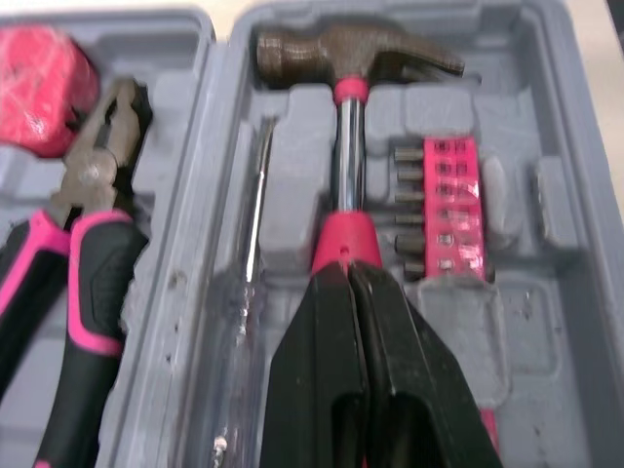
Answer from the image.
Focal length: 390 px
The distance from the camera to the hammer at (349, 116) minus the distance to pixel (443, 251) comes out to 2.2 centimetres.
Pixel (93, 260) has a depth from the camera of 11.1 centimetres.
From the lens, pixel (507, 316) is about 11.1 centimetres away.
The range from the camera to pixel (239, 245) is 11.4 centimetres.
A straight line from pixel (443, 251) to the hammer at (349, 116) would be 5.4 centimetres long.
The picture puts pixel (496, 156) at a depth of 11.5 centimetres.
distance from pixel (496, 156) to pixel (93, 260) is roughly 12.3 centimetres
